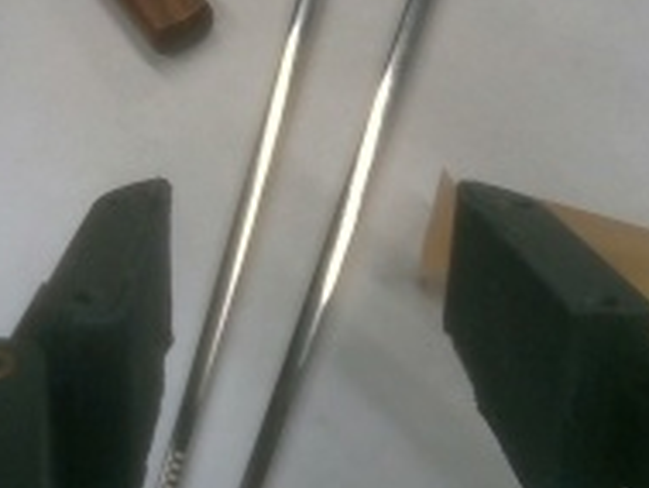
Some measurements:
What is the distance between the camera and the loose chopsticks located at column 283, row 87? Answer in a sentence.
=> From the lens, the loose chopsticks located at column 283, row 87 are about 6.5 inches away.
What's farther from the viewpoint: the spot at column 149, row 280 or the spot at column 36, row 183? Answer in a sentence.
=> Seen from the camera, of the spot at column 149, row 280 and the spot at column 36, row 183 the further one is the spot at column 36, row 183.
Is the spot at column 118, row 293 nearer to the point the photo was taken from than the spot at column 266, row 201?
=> yes
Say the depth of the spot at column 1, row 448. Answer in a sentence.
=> The distance between the camera and the spot at column 1, row 448 comes out to 2.2 inches.
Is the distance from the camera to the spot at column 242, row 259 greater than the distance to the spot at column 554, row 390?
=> yes
